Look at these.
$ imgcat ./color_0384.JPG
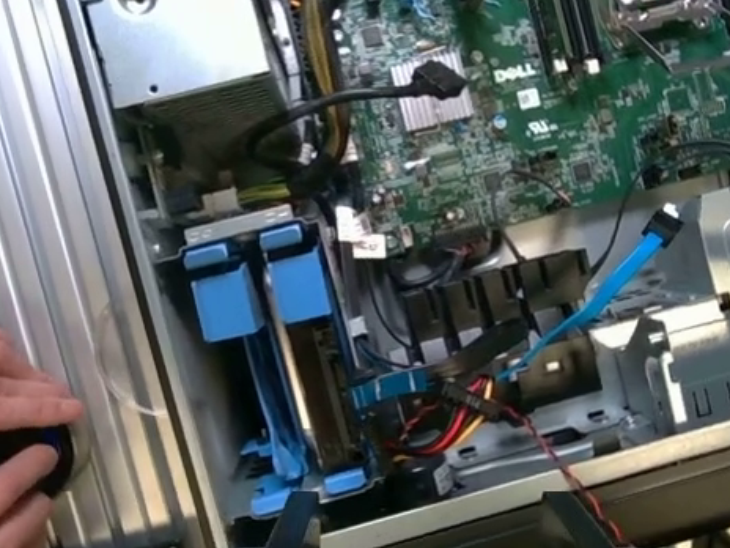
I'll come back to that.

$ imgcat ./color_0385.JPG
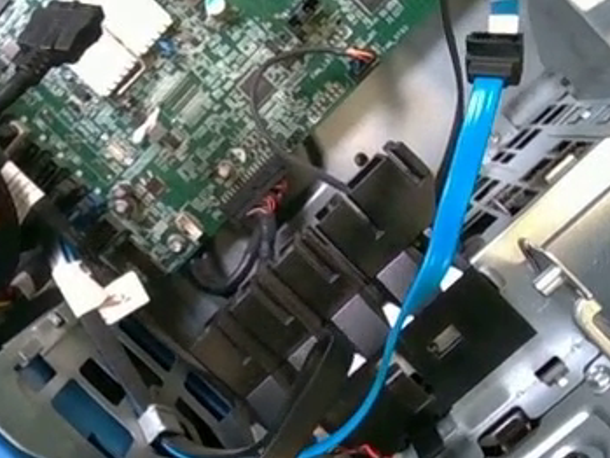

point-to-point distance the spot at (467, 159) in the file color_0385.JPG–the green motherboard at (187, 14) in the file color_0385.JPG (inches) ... 6.1
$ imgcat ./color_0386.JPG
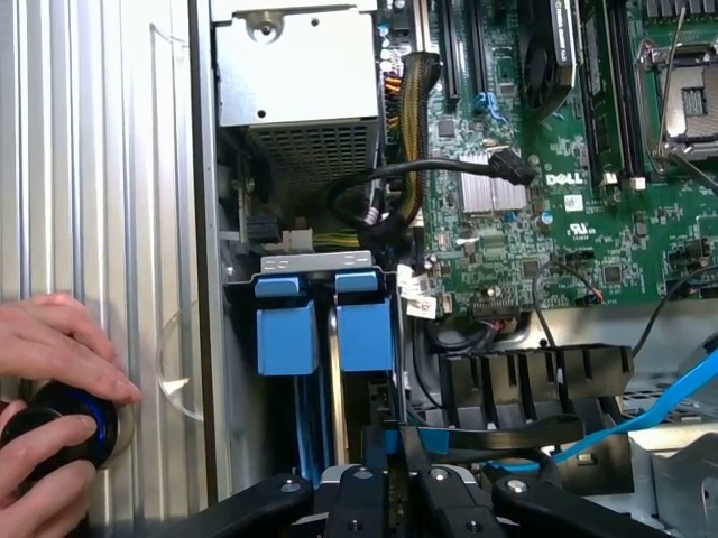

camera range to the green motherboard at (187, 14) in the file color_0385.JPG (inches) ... 11.4
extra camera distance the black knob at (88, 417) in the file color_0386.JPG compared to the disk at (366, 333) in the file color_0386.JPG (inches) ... 4.5
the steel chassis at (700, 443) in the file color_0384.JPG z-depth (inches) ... 9.8
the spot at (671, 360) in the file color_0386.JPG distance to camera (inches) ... 12.7
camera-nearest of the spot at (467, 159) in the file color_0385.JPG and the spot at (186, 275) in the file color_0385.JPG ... spot at (467, 159) in the file color_0385.JPG
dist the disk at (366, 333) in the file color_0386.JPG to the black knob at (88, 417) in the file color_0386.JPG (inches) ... 8.9
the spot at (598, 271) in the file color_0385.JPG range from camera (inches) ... 8.9
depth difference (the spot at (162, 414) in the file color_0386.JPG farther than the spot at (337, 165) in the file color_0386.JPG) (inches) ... 4.1
